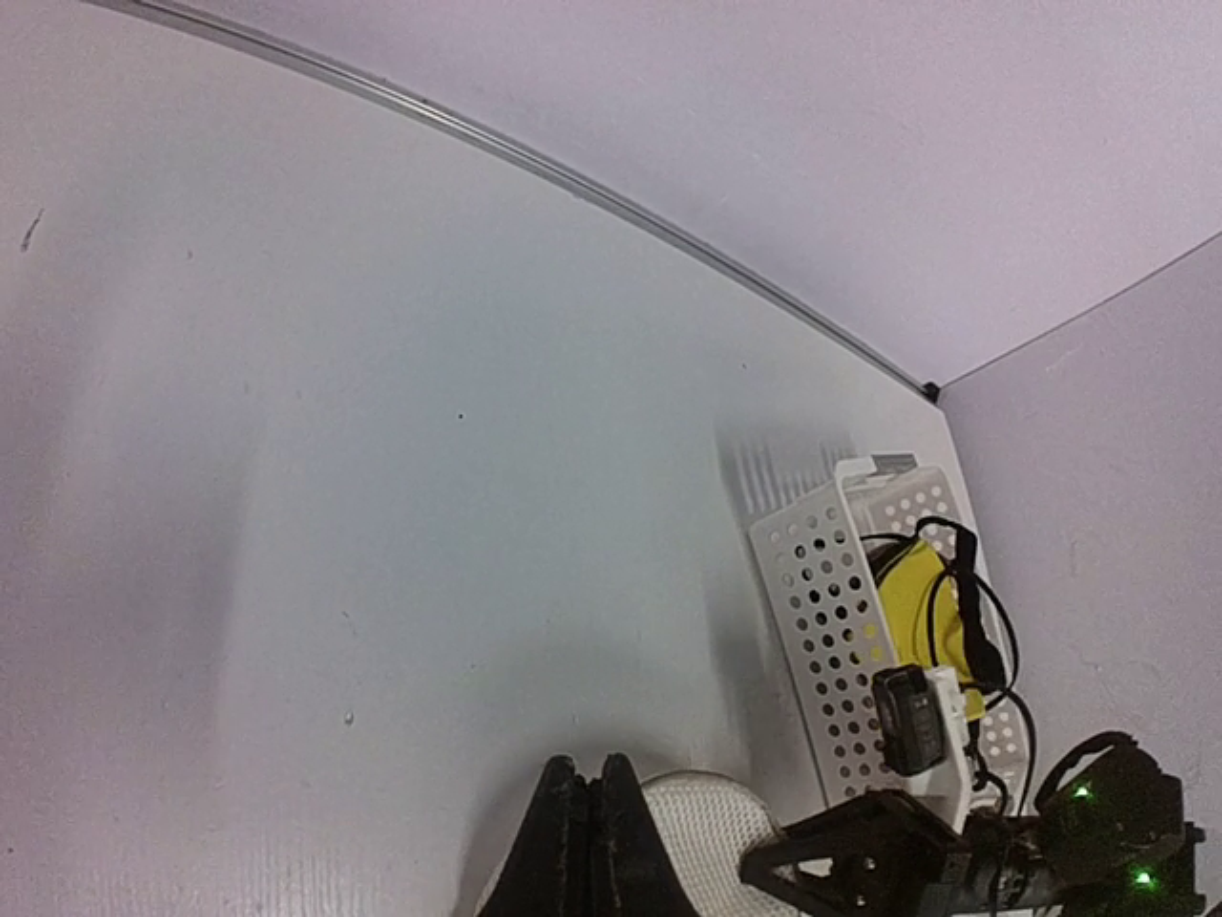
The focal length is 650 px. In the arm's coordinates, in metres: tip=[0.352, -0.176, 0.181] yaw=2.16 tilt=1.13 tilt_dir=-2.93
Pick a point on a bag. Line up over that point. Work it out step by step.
Bag: pixel (697, 831)
Spot straight below the gripper: (307, 777)
Offset right in the picture ≈ 0.170 m
Offset up in the picture ≈ -0.016 m
Picture right, in the arm's axes = (cos(yaw), sin(yaw)) = (cos(2.16), sin(2.16)) = (-0.556, 0.831)
Picture up, in the arm's axes = (-sin(yaw), cos(yaw)) = (-0.831, -0.556)
Move = offset right × picture right + offset up × picture up = 0.170 × (-0.556, 0.831) + (-0.016) × (-0.831, -0.556) = (-0.081, 0.150) m
Target = tip + move = (0.352, -0.176) + (-0.081, 0.150) = (0.271, -0.026) m
Length of the move = √((-0.081)² + 0.150²) = 0.170 m
Lined up before the move (within 0.02 m)? 0.170 ≥ 0.02, so no
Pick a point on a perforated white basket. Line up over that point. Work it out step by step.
Perforated white basket: pixel (821, 631)
Spot straight below the gripper: (307, 777)
Offset right in the picture ≈ 0.277 m
Offset up in the picture ≈ 0.098 m
Picture right, in the arm's axes = (cos(yaw), sin(yaw)) = (cos(2.16), sin(2.16)) = (-0.556, 0.831)
Picture up, in the arm's axes = (-sin(yaw), cos(yaw)) = (-0.831, -0.556)
Move = offset right × picture right + offset up × picture up = 0.277 × (-0.556, 0.831) + 0.098 × (-0.831, -0.556) = (-0.235, 0.176) m
Target = tip + move = (0.352, -0.176) + (-0.235, 0.176) = (0.117, 0.000) m
Length of the move = √((-0.235)² + 0.176²) = 0.294 m
Lined up before the move (within 0.02 m)? 0.294 ≥ 0.02, so no
